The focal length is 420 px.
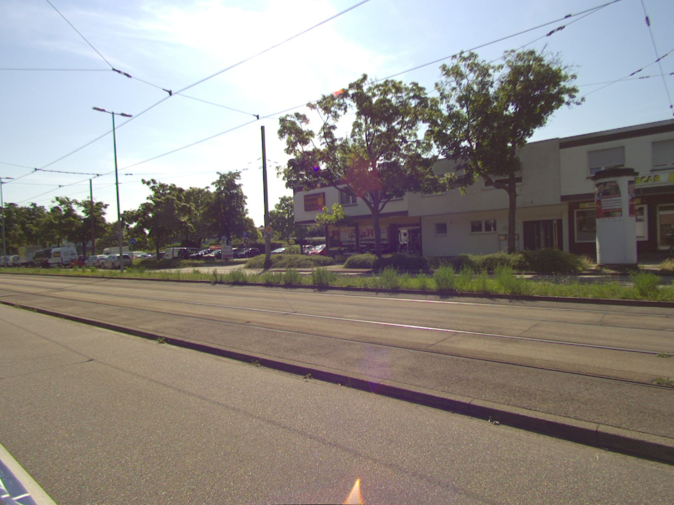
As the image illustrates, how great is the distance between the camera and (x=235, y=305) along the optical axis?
37.4 ft

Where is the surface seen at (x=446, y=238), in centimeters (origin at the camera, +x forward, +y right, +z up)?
(3169, 813, 102)

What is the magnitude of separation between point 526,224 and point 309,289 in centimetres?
2004

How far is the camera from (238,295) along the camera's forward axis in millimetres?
13916

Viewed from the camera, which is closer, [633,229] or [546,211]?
[633,229]

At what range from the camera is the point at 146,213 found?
44.6 metres

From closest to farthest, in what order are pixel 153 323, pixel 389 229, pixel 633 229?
pixel 153 323, pixel 633 229, pixel 389 229

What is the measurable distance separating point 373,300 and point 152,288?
11.2 metres

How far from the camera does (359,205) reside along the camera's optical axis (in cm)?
3433

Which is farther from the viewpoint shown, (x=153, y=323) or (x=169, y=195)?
(x=169, y=195)

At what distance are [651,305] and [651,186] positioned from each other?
1785 centimetres

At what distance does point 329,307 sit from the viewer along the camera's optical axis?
33.9ft

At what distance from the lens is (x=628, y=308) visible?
8.51m

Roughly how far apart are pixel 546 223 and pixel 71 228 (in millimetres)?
55412

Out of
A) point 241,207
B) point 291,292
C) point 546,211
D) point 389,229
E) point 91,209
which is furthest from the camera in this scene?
point 91,209

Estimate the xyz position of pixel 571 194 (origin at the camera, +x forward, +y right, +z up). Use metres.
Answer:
(24.91, 13.55, 3.28)

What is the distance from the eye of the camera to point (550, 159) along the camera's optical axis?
25399mm

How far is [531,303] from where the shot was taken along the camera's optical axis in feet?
31.2

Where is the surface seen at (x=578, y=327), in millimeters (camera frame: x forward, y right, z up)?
(6935, 3875, -1175)

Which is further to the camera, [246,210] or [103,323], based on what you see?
[246,210]

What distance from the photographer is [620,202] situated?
17.6 m

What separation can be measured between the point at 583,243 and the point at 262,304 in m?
22.9

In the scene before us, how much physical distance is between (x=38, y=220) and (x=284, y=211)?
39640mm
